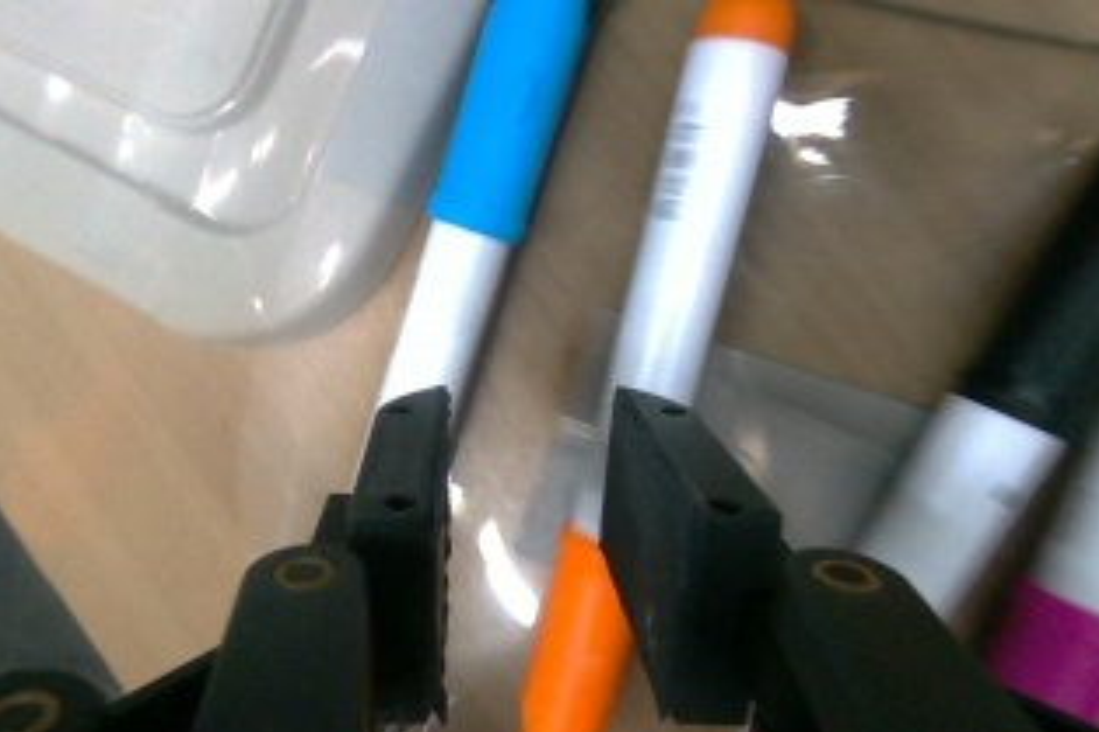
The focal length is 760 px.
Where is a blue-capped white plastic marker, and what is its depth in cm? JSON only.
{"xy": [530, 50], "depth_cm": 12.4}
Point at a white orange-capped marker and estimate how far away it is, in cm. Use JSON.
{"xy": [565, 667], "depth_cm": 13.8}
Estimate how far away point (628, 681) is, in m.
0.152
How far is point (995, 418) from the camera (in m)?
0.112
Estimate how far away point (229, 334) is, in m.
0.158
